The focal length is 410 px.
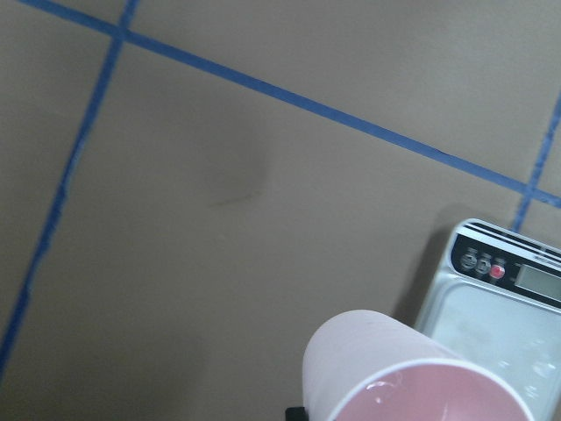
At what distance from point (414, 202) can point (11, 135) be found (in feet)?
1.162

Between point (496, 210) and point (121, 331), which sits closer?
point (121, 331)

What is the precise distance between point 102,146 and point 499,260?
0.364 metres

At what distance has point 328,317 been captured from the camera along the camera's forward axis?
1.239ft

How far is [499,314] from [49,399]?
40.2 cm

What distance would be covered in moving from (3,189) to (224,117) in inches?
7.70

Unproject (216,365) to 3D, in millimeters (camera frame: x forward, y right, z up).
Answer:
(370, -58, -138)

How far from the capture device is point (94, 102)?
13.52 inches

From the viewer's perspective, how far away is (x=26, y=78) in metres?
0.336

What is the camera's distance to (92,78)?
342 mm

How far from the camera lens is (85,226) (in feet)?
1.147

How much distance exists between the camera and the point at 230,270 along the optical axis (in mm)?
365

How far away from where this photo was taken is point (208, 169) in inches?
14.05

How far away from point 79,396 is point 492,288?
0.375 meters

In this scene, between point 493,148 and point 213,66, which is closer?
point 213,66

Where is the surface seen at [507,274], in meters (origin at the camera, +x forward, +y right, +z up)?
(0.370, 0.206, -0.056)

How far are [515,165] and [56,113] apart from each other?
1.361 feet

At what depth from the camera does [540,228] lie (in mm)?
393

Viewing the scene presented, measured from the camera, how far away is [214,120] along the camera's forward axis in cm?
35.5

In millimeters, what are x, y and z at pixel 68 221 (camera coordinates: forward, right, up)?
(348, -181, -7)
